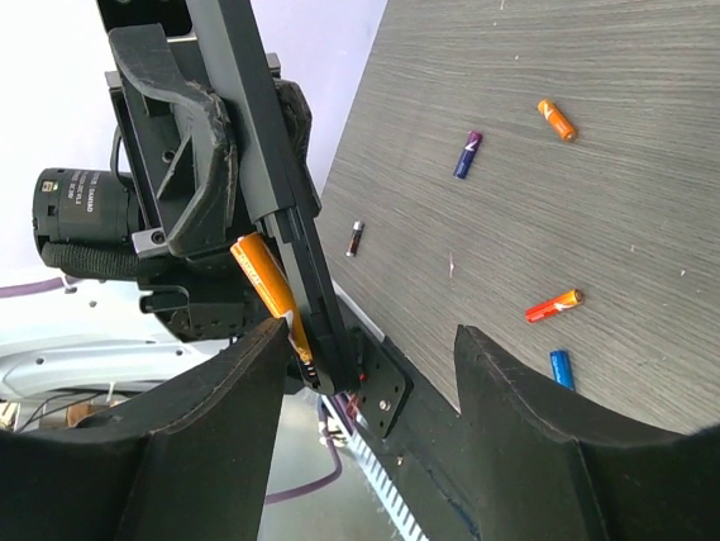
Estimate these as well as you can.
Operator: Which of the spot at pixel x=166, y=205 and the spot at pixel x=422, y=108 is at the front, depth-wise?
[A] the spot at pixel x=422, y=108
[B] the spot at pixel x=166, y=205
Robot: [B]
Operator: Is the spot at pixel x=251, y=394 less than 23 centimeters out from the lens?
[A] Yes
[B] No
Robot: [A]
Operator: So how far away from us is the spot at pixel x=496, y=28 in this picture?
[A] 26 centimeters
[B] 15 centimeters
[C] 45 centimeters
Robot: [C]
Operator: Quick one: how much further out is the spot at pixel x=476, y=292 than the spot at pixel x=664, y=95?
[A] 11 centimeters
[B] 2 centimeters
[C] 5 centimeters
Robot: [A]
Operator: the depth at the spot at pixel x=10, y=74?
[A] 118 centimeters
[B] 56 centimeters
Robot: [B]
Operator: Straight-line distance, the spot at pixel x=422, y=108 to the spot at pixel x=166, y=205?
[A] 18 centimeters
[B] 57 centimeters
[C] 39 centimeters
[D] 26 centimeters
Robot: [C]
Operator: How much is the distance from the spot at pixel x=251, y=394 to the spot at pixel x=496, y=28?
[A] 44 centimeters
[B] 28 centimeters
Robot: [A]
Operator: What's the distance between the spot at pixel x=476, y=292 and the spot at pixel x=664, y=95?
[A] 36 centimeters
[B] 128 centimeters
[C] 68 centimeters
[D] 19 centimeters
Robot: [D]
